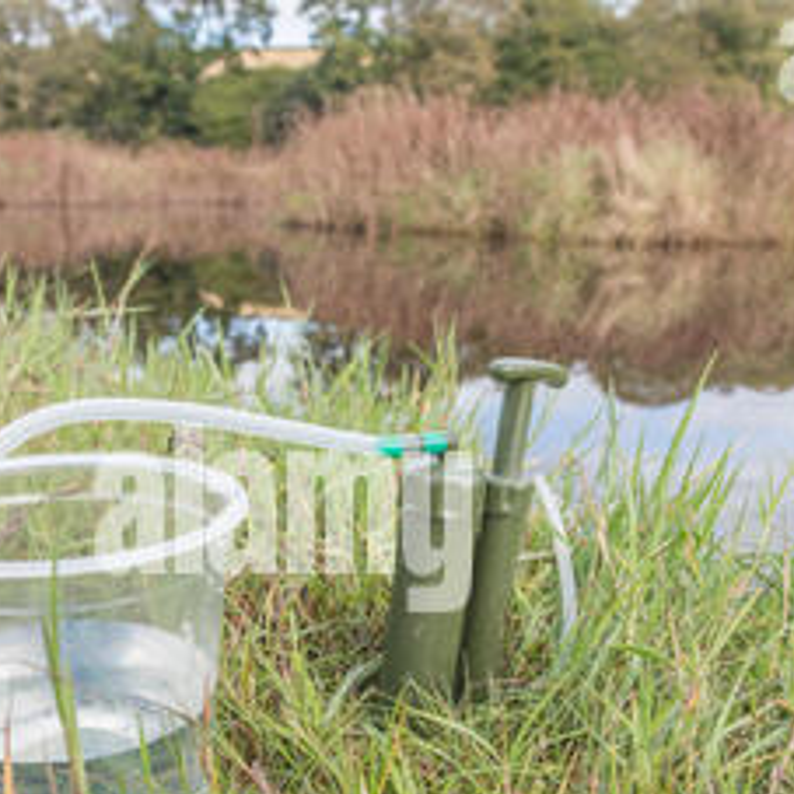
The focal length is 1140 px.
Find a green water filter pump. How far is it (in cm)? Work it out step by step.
Position in the image: (487, 564)
Edge pixels: (424, 687), (522, 358)
Span in the image = √((522 - 424)² + (687 - 358)²) = 343 px
Actual span ≈ 19.5 cm
Distance = focal length × actual span / span in the image = 1140 × 19.5 / 343 = 64.8 cm
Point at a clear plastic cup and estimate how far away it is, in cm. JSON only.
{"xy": [61, 666], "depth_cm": 55.7}
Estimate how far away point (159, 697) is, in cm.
58.0
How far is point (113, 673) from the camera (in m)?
0.581
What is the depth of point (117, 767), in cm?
55.6
